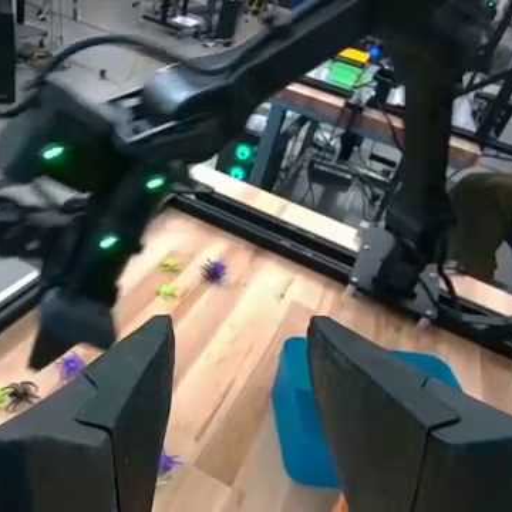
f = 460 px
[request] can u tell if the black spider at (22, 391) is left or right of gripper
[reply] Pretty sure it's left.
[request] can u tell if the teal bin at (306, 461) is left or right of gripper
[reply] Pretty sure it's right.
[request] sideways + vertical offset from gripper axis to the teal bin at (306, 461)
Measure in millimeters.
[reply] The gripper should go 78 millimeters right and 244 millimeters down.
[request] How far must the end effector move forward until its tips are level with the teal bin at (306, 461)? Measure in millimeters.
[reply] Roughly 218 millimeters.
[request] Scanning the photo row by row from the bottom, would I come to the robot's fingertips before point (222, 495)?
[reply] No.
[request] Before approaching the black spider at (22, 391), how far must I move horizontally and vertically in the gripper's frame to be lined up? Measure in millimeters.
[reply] Shift 180 millimeters left and 206 millimeters down.
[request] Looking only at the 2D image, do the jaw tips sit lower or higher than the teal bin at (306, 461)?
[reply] The jaw tips are higher in the 2D image.
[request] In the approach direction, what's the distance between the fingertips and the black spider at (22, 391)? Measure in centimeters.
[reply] The black spider at (22, 391) is 26.3 centimeters ahead.
